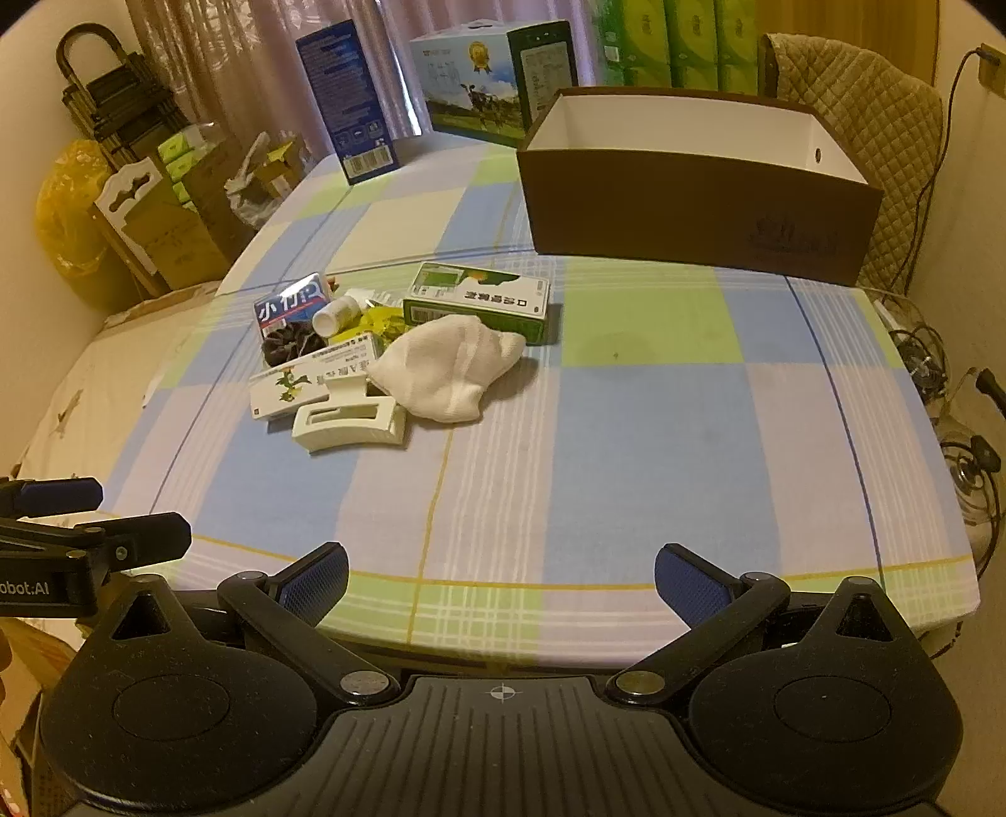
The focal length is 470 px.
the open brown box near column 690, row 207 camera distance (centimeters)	36.3
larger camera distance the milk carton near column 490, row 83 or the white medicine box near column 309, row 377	milk carton
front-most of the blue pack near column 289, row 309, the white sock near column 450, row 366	white sock
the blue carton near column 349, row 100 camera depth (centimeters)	55.8
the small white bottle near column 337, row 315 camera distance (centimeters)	39.9
